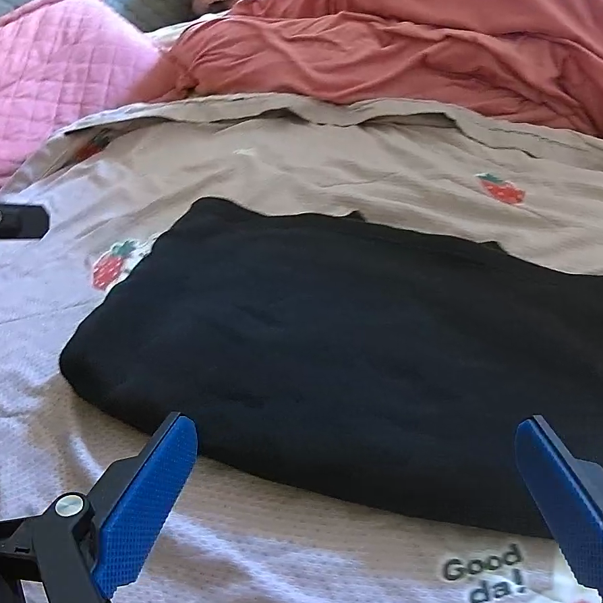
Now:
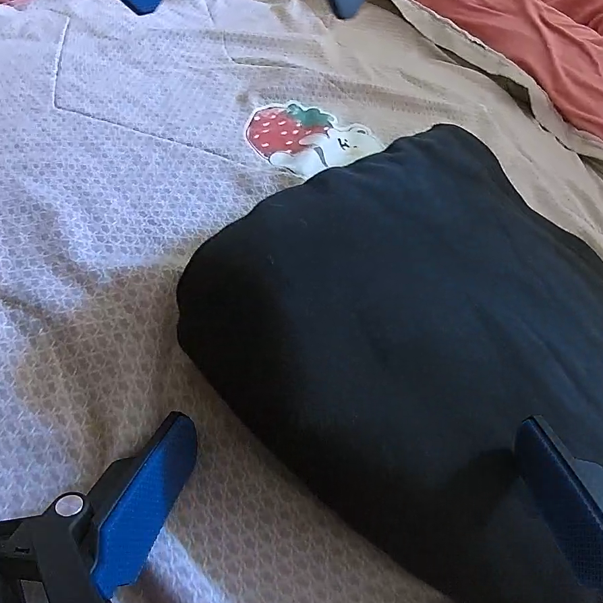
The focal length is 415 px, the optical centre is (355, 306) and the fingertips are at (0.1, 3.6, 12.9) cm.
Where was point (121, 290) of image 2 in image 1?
[53, 388]
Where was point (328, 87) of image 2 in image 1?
[130, 221]
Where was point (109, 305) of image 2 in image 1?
[52, 396]
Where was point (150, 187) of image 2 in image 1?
[54, 339]
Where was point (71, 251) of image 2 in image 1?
[31, 383]
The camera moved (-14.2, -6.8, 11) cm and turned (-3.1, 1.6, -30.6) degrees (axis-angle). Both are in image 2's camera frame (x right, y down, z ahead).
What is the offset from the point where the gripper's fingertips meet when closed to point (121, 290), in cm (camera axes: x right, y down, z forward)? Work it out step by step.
Same point in image 1: (53, 388)
Lens distortion: too large to triangulate
Estimated depth ≈ 11.7 cm
Right of the camera ≈ -7.5 cm
Down from the camera ≈ -0.5 cm
Offset = (right, down, depth) - fingertips = (-7.5, -0.5, 11.7) - (0.1, 3.6, 12.9) = (-7.6, -4.1, -1.2) cm
If I closed now, would that point be between the fingertips? no
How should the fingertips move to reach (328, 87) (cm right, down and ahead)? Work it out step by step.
Same point in image 1: (130, 221)
Lens distortion: too large to triangulate
Estimated depth ≈ 25.7 cm
Right of the camera ≈ -1.9 cm
Down from the camera ≈ -15.1 cm
Offset = (right, down, depth) - fingertips = (-1.9, -15.1, 25.7) - (0.1, 3.6, 12.9) = (-2.0, -18.7, 12.8) cm
If I closed now, would that point be between the fingertips? no
